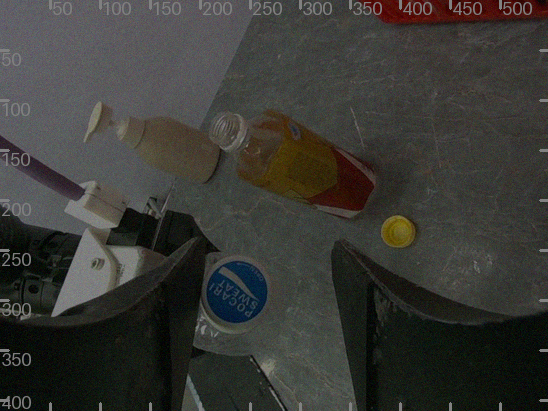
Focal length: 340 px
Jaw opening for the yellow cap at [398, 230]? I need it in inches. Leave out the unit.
1.3
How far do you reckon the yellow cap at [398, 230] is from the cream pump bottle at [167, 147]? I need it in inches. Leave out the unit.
14.8
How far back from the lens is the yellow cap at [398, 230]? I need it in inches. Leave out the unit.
12.7
